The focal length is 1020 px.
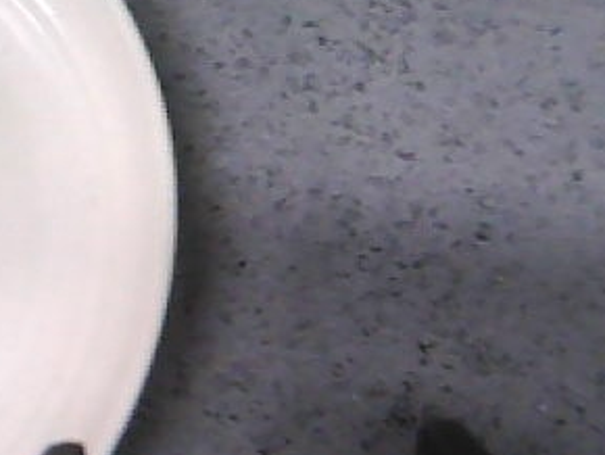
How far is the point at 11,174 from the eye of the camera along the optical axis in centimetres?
23.2

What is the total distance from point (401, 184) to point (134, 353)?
0.255ft

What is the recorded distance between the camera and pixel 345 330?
0.758 ft

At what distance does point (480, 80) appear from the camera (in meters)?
0.251

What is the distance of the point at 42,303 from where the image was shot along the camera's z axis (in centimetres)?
22.4

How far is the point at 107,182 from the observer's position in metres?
0.227

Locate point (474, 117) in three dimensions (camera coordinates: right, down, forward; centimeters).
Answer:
(4.1, -2.6, 24.8)

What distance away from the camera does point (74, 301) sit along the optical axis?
22.3 cm

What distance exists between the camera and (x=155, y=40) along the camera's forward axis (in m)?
0.248

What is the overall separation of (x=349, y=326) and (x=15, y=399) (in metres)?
0.075

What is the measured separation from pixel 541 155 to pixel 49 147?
115 mm

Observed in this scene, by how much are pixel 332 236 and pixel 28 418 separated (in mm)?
79

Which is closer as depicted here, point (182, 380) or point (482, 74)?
point (182, 380)

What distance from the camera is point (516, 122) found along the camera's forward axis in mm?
249

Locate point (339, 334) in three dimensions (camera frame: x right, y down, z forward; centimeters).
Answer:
(0.8, 2.4, 23.1)

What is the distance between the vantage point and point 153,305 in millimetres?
202

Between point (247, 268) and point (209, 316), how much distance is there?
1.4 centimetres

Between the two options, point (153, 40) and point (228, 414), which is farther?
point (153, 40)

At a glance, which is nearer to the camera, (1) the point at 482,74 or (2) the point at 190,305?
(2) the point at 190,305

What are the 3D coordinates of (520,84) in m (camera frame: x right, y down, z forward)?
(0.052, -0.034, 0.251)

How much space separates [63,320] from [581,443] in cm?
11.6
